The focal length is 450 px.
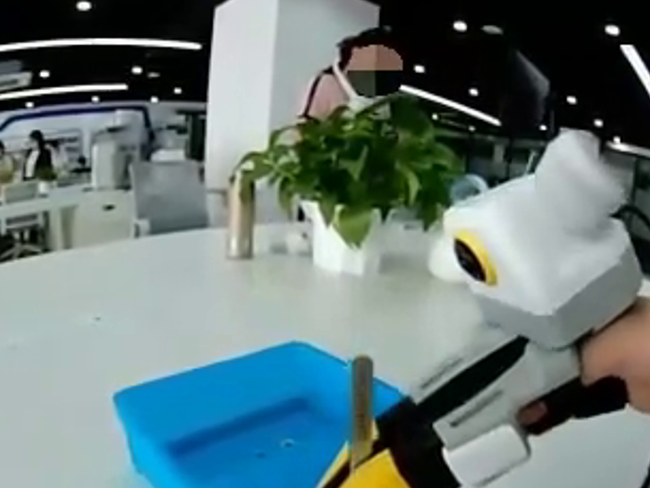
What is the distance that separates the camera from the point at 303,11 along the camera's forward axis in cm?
297.8

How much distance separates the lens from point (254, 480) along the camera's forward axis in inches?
8.20

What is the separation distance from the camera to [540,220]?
0.163m

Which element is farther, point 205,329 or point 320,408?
point 205,329

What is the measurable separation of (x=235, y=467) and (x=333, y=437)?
7.6 centimetres

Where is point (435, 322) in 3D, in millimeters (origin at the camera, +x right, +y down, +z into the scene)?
(155, 105, 607)

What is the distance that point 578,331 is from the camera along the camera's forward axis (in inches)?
6.07

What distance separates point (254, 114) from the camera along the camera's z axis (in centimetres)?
309.3

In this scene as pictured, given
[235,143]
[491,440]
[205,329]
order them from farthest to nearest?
[235,143]
[205,329]
[491,440]

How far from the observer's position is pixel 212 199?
2.856m

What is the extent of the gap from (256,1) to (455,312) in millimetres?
3135

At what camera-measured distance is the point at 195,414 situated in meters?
0.301

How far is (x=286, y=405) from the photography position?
1.161 feet

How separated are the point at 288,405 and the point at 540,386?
245mm

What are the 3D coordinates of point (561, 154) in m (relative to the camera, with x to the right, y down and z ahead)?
(0.090, -0.040, 0.156)

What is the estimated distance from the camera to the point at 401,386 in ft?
1.365

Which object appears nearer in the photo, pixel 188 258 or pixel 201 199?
pixel 188 258

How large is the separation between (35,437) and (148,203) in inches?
95.58

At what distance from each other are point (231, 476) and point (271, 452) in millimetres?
100

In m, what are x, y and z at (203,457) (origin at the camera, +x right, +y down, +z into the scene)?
(-0.086, 0.146, 0.279)

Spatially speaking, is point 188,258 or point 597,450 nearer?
point 597,450

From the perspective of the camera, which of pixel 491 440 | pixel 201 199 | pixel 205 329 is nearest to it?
pixel 491 440

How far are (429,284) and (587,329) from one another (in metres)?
0.658
